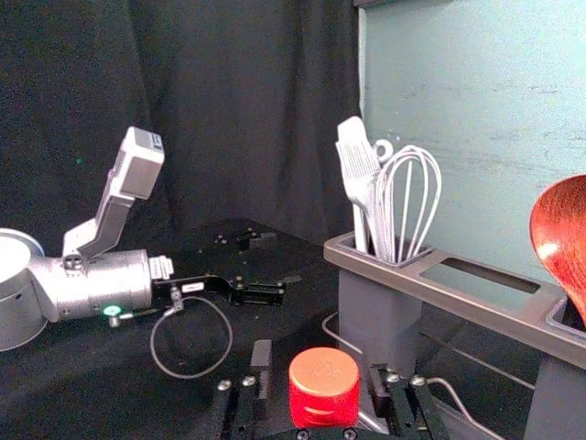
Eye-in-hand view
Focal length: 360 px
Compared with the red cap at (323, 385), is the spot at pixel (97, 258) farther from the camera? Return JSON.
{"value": true}

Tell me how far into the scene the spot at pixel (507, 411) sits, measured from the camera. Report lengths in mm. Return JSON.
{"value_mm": 337}

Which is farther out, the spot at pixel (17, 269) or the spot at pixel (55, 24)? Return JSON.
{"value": "spot at pixel (55, 24)"}

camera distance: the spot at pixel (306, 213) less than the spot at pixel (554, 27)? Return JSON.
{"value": false}

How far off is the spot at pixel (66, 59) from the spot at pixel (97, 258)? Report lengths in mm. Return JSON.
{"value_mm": 489}

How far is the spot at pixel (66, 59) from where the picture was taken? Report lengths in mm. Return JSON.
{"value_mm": 627}

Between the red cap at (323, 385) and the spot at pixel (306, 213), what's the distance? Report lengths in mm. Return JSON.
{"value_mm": 806}

